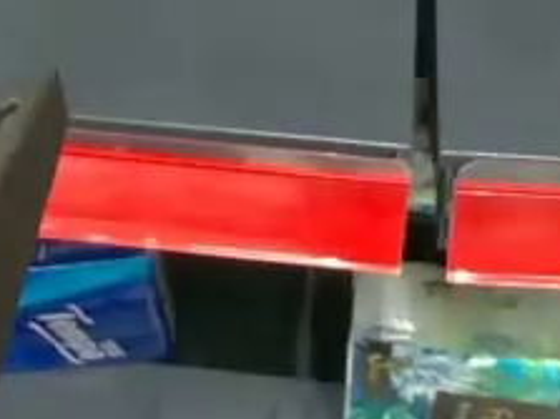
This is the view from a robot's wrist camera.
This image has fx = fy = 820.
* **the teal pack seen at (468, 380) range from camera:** 496 mm
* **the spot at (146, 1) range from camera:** 333 mm
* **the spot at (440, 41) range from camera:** 314 mm
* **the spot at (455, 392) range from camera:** 517 mm
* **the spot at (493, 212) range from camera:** 276 mm
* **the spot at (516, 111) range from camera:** 290 mm
